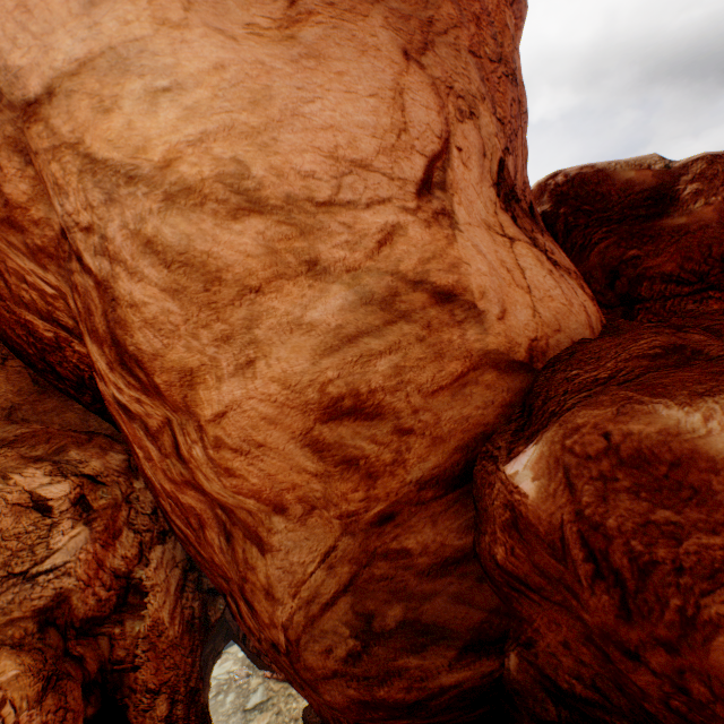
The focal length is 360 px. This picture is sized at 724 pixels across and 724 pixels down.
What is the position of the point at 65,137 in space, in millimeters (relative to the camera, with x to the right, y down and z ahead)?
(-5121, -3872, 6242)

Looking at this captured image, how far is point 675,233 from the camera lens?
16781mm

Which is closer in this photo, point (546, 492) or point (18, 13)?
point (546, 492)

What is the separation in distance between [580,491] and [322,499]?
4544 millimetres

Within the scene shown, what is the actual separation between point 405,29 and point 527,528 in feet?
36.0

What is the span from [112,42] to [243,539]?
31.7 ft

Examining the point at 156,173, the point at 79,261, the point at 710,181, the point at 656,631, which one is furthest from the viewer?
the point at 710,181

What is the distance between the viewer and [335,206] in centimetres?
666

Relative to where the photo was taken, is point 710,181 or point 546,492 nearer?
point 546,492

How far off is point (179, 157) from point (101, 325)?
3937mm

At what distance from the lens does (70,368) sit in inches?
488

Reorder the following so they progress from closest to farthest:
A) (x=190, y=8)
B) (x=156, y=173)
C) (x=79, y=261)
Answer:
(x=156, y=173)
(x=190, y=8)
(x=79, y=261)

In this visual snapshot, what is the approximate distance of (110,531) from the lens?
35.2 ft

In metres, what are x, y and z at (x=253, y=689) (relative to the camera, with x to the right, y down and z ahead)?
(-8.54, 25.90, 28.62)

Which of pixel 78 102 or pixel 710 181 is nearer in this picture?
pixel 78 102

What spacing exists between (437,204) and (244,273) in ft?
13.9

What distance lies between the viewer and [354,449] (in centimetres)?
689

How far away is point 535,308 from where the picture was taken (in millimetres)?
8102

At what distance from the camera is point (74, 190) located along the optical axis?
21.2 feet

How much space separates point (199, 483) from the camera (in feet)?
26.4

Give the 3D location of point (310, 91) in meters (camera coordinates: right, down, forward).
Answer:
(-0.96, -5.04, 6.73)

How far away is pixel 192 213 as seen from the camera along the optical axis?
5844 mm

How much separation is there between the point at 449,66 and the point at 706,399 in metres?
8.93
